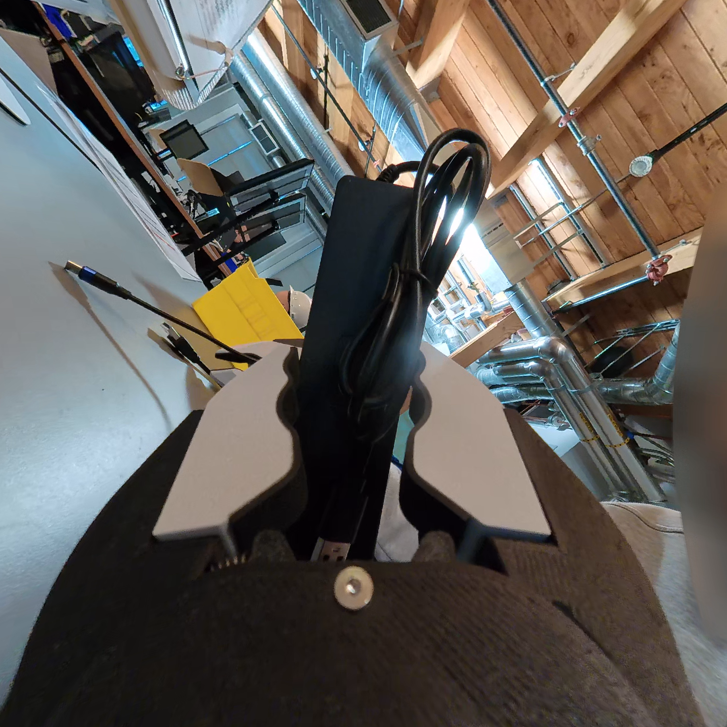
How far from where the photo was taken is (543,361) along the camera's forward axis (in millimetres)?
2845

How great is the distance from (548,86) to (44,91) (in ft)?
8.03

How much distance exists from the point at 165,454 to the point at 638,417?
3.79 metres

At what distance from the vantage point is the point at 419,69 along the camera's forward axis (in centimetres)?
289.9

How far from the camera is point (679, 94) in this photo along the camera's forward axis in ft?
6.32

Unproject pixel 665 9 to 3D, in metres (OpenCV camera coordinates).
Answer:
(1.494, -1.754, 1.650)

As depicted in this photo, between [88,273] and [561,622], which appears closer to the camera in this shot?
[561,622]

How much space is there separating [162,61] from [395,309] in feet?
1.19

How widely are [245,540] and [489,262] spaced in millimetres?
3107

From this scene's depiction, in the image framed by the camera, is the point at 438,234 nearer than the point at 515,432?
No

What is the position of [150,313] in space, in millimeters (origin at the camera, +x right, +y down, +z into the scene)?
(-181, -42, 272)

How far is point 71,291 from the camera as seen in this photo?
0.18 metres

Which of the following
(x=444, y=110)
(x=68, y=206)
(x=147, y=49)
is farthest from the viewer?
(x=444, y=110)

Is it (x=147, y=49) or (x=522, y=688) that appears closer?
(x=522, y=688)

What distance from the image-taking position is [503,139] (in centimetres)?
302.2

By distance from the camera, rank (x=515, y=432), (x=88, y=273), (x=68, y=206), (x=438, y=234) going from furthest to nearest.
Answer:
(x=68, y=206)
(x=88, y=273)
(x=438, y=234)
(x=515, y=432)

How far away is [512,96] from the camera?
2.75 metres

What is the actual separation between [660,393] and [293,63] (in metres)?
6.36

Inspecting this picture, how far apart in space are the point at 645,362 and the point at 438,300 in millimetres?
2586

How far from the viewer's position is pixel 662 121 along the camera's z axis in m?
2.05

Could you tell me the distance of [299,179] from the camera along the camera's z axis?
1184 mm

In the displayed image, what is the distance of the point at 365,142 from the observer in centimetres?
477.3

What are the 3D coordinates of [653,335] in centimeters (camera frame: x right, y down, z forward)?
(254.3, -24.6, 289.2)
